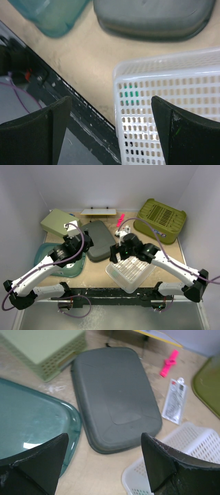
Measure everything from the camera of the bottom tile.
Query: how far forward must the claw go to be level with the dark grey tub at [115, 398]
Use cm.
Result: 22.0 cm
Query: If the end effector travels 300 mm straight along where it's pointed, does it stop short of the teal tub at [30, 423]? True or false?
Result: False
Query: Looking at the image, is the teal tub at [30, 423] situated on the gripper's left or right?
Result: Left
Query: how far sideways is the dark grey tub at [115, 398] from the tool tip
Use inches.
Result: Right 0.8 in
